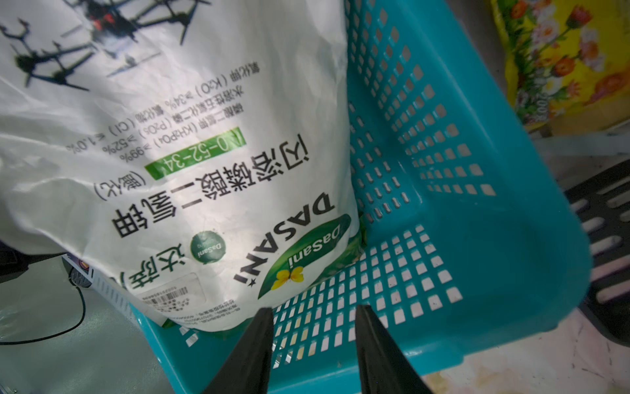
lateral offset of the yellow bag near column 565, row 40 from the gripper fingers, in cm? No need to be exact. Right 13 centimeters
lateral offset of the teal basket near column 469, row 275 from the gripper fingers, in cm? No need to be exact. Right 8 centimeters
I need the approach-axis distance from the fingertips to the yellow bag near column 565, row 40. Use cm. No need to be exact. 7 centimeters
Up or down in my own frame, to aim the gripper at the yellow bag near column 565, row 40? Up
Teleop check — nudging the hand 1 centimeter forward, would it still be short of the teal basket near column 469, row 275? Yes
